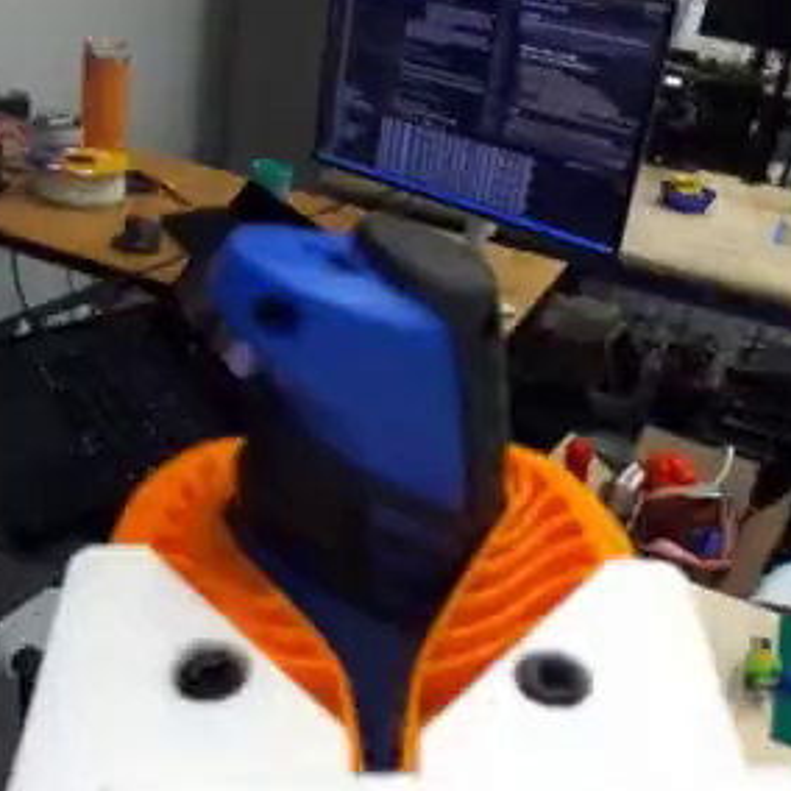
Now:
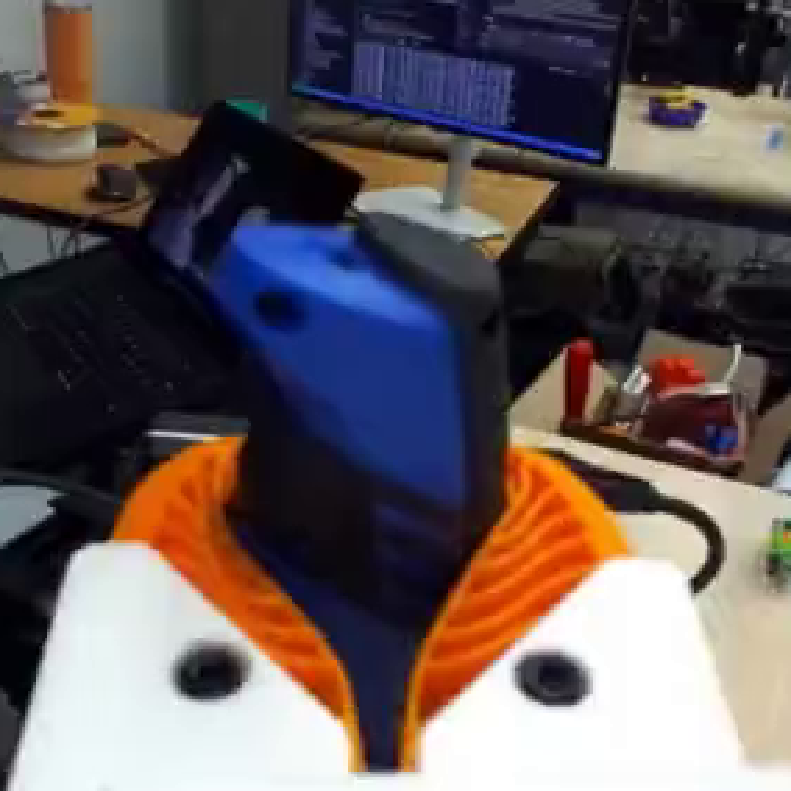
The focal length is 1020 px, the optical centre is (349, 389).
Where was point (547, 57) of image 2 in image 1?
[566, 152]
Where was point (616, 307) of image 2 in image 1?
[617, 382]
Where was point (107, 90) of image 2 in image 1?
[137, 139]
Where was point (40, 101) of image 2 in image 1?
[73, 146]
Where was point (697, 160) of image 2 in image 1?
[704, 247]
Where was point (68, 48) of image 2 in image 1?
[105, 98]
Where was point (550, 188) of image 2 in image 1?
[560, 267]
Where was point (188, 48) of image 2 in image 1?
[216, 92]
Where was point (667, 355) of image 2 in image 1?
[662, 452]
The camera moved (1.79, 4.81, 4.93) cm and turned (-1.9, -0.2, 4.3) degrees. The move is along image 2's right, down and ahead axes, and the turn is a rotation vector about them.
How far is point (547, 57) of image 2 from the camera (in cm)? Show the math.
In image 1: (566, 152)
Lens distortion: small
With the camera's turn undone = (566, 152) rotated by (1.9, 0.2, -4.3) degrees = (552, 100)
Shift in y = 100 - 57 = 43 px
Pixels from centre = 100 - 389 = -289 px
Depth = (focal length * move down - pixels from centre * move ahead) / shift = (1020 * 4.81 - (-289) * 4.93) / 43 = (4906.2 - (-1424.77)) / 43 = 6330.97 / 43 = 147.2 cm
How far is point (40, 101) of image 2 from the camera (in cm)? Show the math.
In image 1: (73, 146)
Lens distortion: small
With the camera's turn undone = (73, 146) rotated by (1.9, 0.2, -4.3) degrees = (56, 132)
Shift in y = 132 - 101 = 31 px
Pixels from centre = 132 - 389 = -257 px
Depth = (focal length * move down - pixels from centre * move ahead) / shift = (1020 * 4.81 - (-257) * 4.93) / 31 = (4906.2 - (-1267.01)) / 31 = 6173.21 / 31 = 199.1 cm
